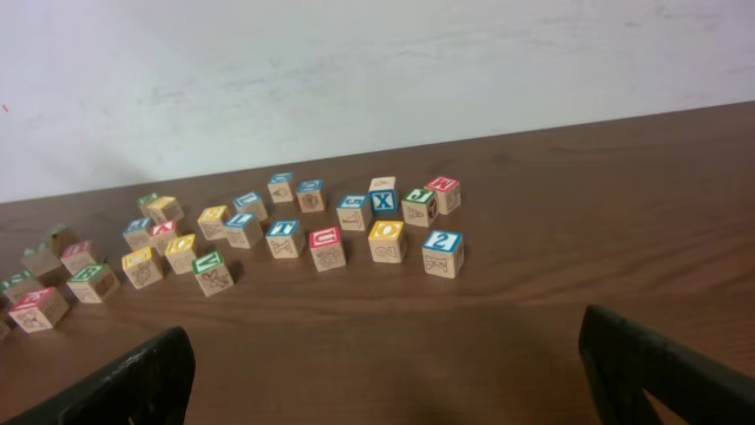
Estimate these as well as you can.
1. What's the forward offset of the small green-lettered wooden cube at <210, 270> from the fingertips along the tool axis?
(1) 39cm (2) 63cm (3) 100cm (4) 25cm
(4) 25cm
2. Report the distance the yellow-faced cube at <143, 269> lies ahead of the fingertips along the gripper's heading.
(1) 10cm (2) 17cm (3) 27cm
(3) 27cm
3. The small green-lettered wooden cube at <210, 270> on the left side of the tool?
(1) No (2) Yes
(2) Yes
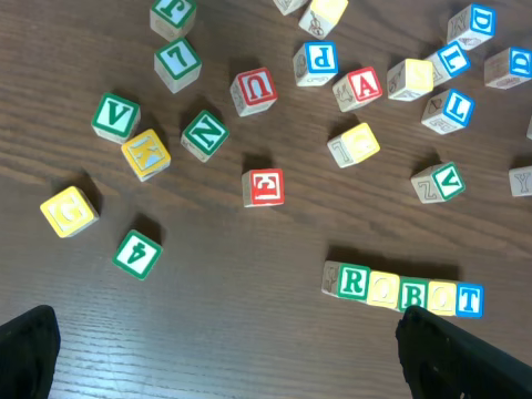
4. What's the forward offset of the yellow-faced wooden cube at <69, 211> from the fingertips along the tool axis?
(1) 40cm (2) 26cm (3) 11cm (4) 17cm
(4) 17cm
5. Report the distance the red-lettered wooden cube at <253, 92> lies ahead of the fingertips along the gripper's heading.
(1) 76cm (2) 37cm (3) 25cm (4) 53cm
(3) 25cm
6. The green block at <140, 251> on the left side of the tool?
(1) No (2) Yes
(2) Yes
